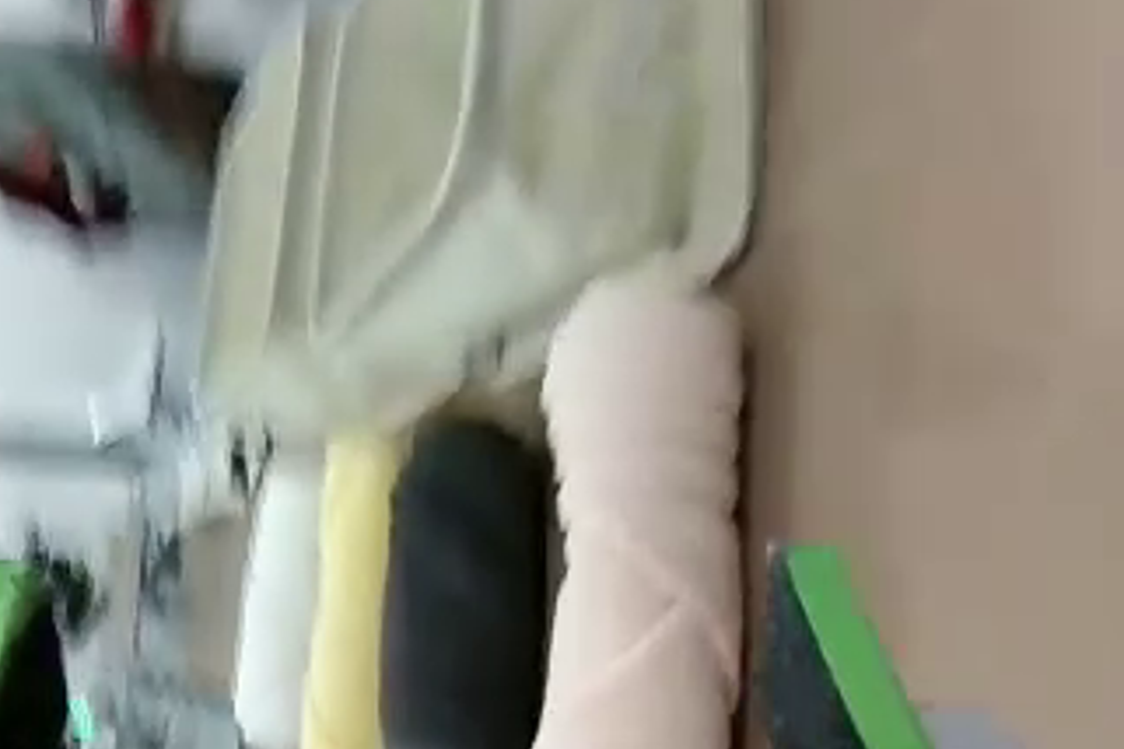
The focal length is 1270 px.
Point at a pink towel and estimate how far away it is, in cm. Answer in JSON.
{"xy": [642, 593], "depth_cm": 44.0}
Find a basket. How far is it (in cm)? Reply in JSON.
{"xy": [519, 120], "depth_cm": 48.1}
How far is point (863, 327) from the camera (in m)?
0.434
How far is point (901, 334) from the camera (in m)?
0.413
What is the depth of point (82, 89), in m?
2.486
